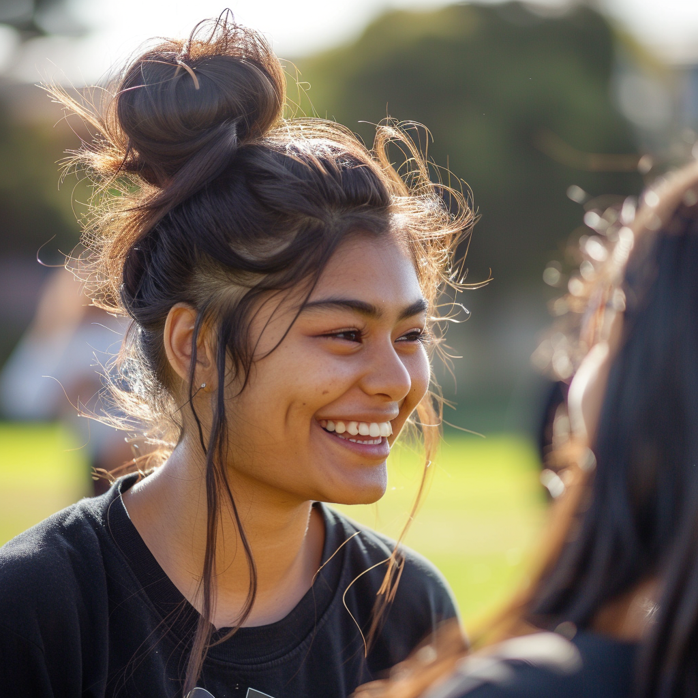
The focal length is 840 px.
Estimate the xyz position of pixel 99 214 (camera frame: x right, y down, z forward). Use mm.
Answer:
(-834, -450, 2820)

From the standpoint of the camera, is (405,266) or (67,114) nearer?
(405,266)

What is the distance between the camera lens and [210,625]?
2.21m

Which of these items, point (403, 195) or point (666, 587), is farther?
point (403, 195)

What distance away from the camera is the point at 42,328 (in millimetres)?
6844

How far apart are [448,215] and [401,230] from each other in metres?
0.40

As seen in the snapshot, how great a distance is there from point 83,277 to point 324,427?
1205mm

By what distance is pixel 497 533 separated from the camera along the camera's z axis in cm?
934

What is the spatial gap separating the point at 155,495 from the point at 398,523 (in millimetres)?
991

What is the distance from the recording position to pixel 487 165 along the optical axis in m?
31.8

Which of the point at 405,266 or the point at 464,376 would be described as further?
the point at 464,376

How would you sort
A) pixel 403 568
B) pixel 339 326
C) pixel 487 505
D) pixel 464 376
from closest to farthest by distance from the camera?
pixel 339 326 < pixel 403 568 < pixel 487 505 < pixel 464 376

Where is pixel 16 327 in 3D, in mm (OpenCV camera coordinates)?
(-11170, -720, 28328)

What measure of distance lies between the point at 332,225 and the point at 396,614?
122cm

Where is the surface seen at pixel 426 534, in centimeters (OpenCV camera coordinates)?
(84, 202, 917)

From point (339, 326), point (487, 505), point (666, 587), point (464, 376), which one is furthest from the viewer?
point (464, 376)

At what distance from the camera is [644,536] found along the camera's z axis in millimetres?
1386

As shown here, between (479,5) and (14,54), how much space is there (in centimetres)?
1888

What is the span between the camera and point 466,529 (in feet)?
31.2

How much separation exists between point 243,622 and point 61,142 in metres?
27.0

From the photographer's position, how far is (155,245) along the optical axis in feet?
8.29

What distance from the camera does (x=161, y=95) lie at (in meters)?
2.52

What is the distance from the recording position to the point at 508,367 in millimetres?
31781
